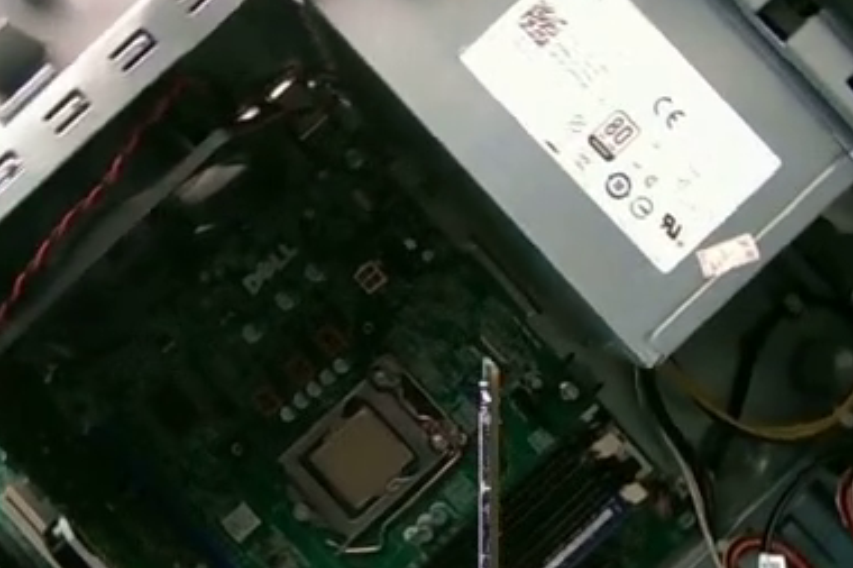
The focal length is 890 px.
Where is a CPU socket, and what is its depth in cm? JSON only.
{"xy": [384, 443], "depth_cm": 36.6}
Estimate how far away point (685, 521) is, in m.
0.37
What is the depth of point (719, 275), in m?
0.23
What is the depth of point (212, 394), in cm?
37.2
